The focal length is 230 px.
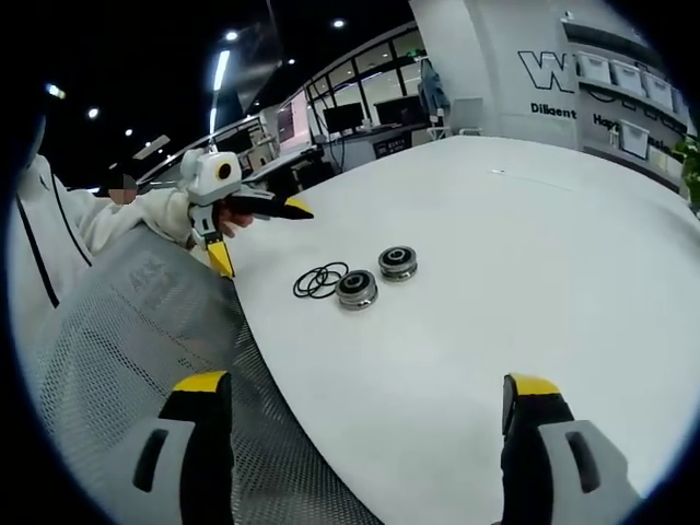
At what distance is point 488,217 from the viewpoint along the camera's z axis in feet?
0.984

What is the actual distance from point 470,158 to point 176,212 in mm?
727

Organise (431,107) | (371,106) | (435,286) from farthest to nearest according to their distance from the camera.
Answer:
(371,106) > (431,107) > (435,286)

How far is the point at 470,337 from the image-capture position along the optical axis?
0.546 feet

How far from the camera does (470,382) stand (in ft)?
0.450

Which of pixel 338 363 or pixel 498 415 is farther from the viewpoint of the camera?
pixel 338 363

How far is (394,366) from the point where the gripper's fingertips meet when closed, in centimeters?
4.9

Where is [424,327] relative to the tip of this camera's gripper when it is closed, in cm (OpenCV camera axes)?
(5.0, -1.1, 6.3)

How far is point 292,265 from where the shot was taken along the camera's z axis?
1.094 ft

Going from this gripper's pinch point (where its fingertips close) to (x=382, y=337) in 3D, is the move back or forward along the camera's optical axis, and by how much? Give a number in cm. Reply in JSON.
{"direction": "forward", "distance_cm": 6.8}

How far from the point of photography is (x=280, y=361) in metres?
0.198

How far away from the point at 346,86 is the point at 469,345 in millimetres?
5021

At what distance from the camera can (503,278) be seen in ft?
0.666

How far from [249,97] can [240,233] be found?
0.656 m

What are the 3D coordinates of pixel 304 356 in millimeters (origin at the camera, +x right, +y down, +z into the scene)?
(-52, 80, 197)

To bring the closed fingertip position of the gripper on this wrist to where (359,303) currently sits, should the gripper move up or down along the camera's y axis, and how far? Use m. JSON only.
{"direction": "up", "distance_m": 0.028}

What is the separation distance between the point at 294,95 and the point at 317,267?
0.775 metres

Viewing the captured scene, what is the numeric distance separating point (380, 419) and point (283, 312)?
166 mm

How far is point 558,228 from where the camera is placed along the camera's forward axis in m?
0.233

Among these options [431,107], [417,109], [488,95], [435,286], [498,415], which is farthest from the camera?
[417,109]

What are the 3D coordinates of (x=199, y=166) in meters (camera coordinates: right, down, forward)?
(-0.211, -0.133, 0.226)

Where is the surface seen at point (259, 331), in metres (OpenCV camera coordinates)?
(-0.114, 0.071, 0.236)

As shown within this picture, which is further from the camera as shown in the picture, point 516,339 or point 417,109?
point 417,109

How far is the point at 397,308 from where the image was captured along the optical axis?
0.215 metres

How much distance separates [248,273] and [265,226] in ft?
0.686

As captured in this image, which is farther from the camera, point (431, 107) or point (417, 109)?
point (417, 109)

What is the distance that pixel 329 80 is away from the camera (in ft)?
11.974
